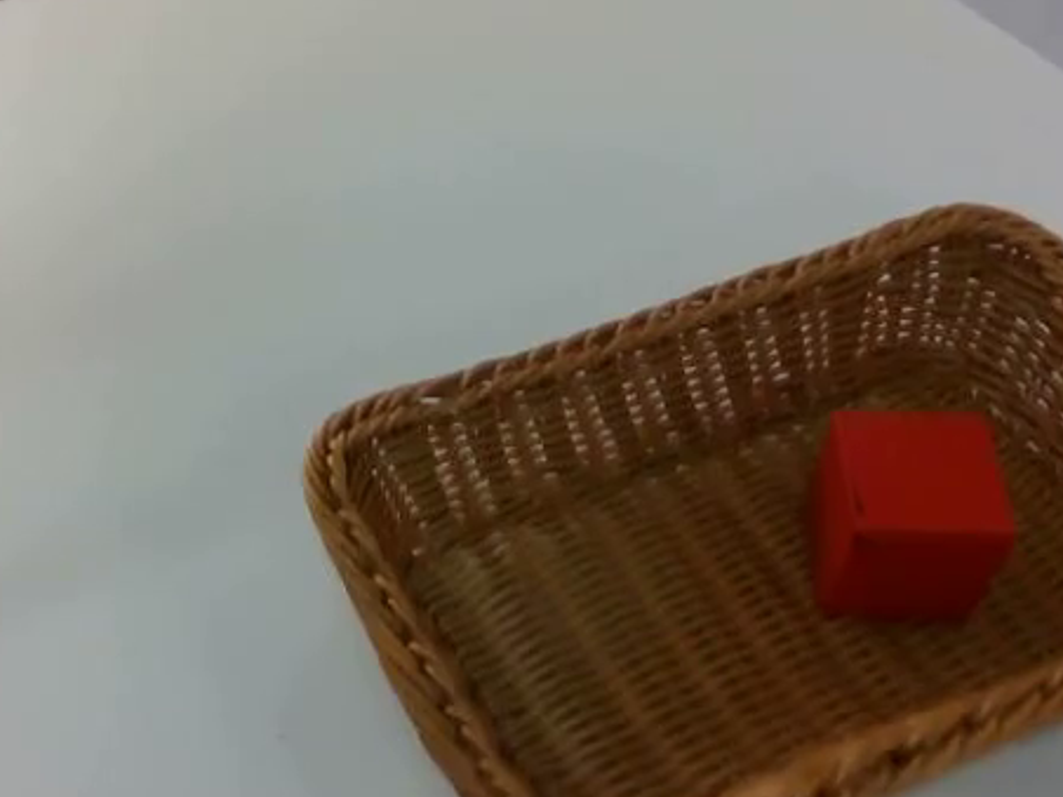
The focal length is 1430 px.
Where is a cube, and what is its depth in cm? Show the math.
Position in the image: (908, 513)
Opposite edges: (913, 412), (913, 621)
Apparent size = 621 - 412 = 209 px
Real size ≈ 6.9 cm
Depth = focal length · real size / apparent size = 1430 · 6.9 / 209 = 47.2 cm
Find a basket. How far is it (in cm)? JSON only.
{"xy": [405, 643], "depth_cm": 42.6}
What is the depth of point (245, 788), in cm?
46.4
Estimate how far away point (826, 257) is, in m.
0.510
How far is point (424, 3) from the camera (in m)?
0.713
